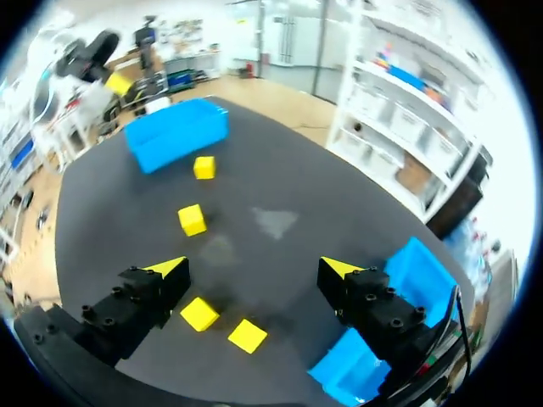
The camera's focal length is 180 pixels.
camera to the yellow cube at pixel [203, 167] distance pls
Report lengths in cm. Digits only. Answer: 31.1
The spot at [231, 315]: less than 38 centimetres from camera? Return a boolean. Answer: true
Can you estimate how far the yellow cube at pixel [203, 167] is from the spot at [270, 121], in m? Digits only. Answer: 0.280
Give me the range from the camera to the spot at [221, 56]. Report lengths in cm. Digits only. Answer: 327.4
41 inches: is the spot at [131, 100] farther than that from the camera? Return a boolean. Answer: true
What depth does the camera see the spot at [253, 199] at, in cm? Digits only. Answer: 30.3
